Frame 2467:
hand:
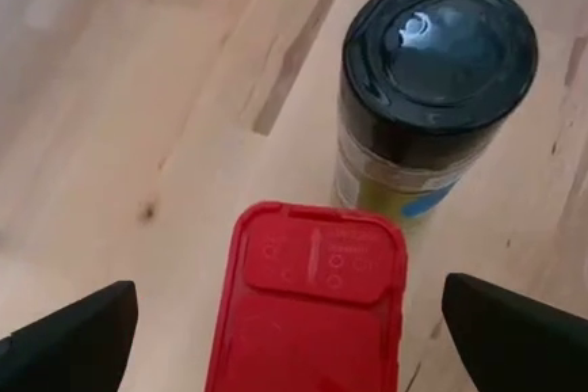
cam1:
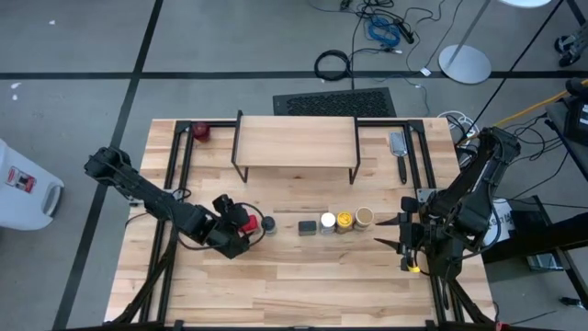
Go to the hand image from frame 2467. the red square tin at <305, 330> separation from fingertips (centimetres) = 1.3
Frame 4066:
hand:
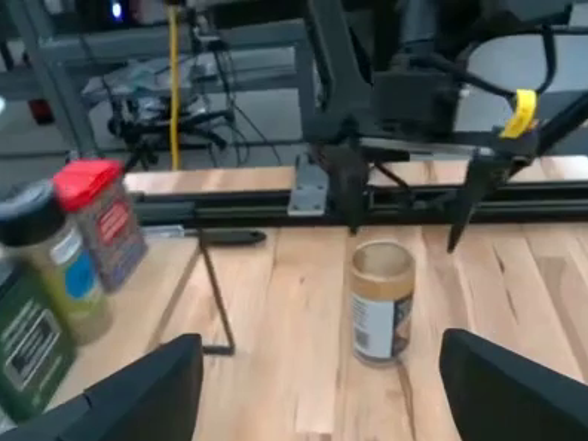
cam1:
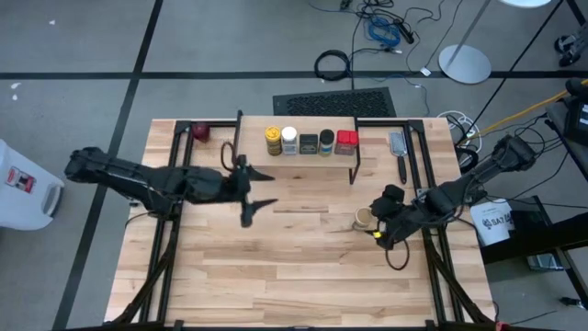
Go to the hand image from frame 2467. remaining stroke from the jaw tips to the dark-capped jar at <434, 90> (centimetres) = 1.1
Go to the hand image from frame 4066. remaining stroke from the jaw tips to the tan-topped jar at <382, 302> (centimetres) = 29.0
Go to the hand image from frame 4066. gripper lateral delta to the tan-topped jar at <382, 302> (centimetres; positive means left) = -7.5
